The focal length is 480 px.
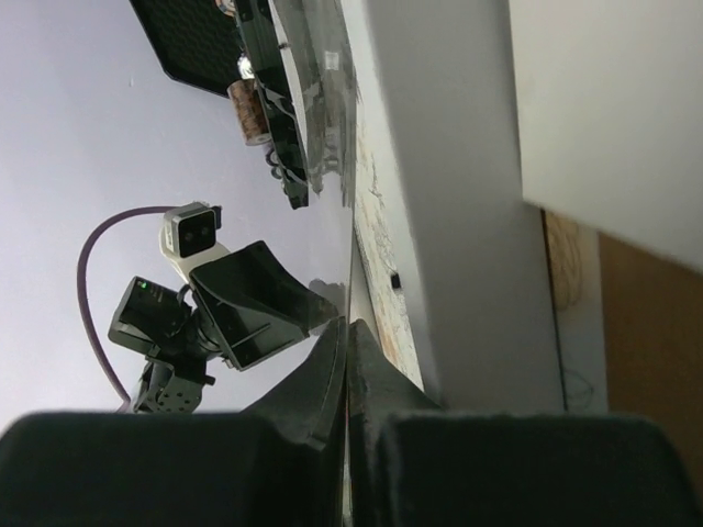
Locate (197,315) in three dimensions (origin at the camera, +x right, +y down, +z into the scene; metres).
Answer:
(-0.152, 0.051, 0.466)

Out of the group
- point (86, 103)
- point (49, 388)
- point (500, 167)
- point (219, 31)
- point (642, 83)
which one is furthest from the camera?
point (49, 388)

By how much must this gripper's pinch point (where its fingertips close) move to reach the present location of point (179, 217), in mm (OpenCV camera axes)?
(-158, -62, 289)

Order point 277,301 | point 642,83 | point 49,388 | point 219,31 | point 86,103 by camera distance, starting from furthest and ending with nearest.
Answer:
point 49,388 → point 86,103 → point 219,31 → point 277,301 → point 642,83

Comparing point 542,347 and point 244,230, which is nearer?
point 542,347

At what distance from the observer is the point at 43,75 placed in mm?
807

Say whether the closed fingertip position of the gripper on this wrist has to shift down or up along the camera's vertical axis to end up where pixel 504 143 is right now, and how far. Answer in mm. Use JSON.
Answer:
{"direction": "up", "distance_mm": 41}

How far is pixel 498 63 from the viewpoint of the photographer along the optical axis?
0.080m

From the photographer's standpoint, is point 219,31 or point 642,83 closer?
point 642,83

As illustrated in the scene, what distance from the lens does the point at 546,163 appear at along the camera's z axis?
0.251 feet

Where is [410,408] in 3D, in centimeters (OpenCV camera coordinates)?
(1.0, 2.4, 7.8)

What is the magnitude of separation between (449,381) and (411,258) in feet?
0.088

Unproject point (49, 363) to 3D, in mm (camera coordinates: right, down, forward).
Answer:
(-580, 193, 902)

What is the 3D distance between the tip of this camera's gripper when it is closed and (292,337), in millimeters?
253

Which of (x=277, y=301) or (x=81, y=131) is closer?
(x=277, y=301)

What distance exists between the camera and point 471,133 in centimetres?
8.3

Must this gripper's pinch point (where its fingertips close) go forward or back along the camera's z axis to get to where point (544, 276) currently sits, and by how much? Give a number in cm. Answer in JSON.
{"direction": "back", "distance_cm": 5.8}

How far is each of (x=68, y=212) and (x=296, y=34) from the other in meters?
0.695

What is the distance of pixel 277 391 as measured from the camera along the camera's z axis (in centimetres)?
8.8

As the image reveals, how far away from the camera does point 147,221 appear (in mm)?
869

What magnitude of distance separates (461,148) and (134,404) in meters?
0.540

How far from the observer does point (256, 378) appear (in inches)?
37.12

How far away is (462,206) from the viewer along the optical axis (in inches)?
3.41

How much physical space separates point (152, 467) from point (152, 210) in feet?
2.997

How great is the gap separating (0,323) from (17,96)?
0.415 meters

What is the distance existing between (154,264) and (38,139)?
0.945ft

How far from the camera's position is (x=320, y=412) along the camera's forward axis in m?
0.076
